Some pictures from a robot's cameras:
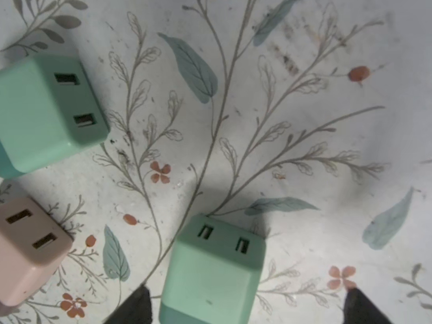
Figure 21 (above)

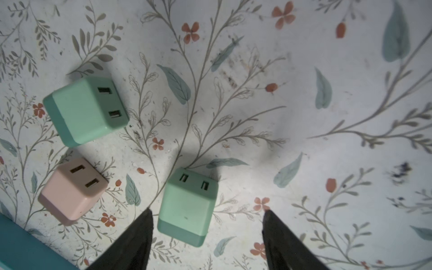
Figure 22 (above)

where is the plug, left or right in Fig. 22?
Left

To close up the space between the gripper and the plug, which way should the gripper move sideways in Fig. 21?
Left

